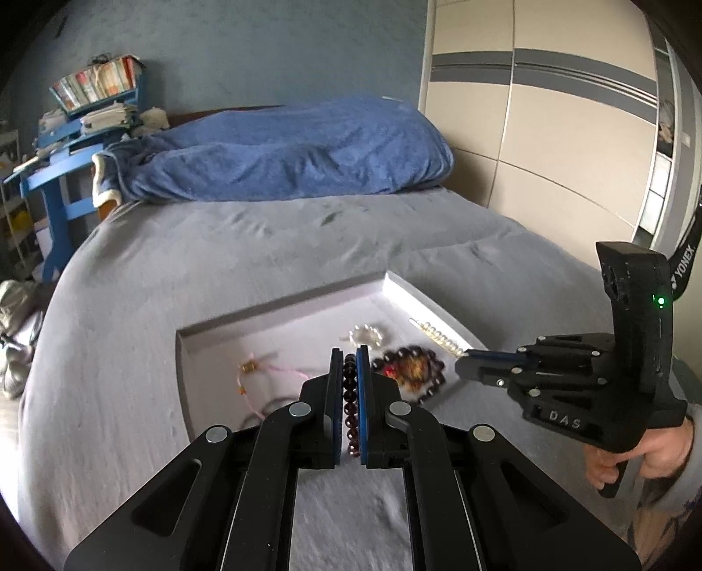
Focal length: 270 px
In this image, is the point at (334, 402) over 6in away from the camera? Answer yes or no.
no
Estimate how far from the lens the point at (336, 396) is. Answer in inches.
3.6
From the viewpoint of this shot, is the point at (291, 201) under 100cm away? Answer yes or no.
yes
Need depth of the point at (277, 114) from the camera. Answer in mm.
929
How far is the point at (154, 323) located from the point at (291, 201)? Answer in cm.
55.4
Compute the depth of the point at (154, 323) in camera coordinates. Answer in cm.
29.4
